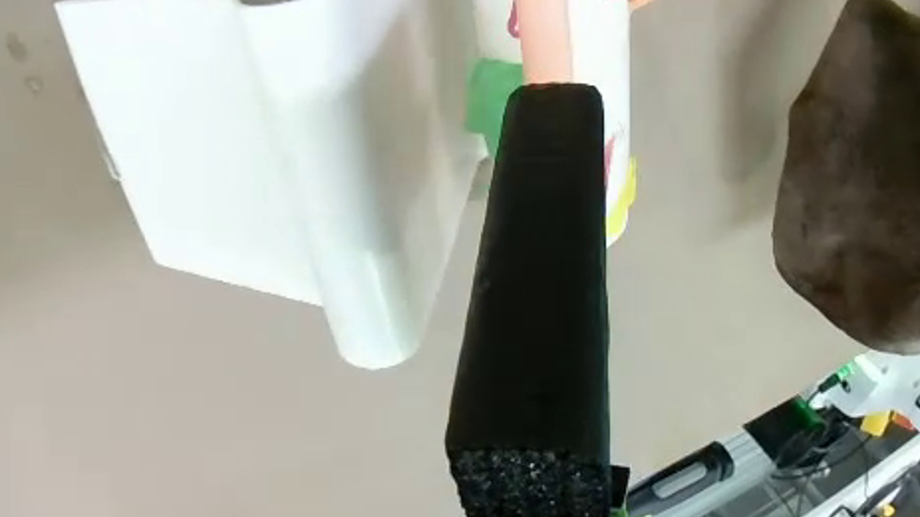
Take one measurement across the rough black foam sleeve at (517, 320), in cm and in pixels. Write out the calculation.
Physical size ≈ 1.9 cm
Edges: (467, 320), (607, 320)
Apparent size = 607 - 467 = 140 px
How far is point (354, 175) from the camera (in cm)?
16.3
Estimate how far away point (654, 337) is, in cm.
42.0
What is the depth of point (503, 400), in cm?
8.6
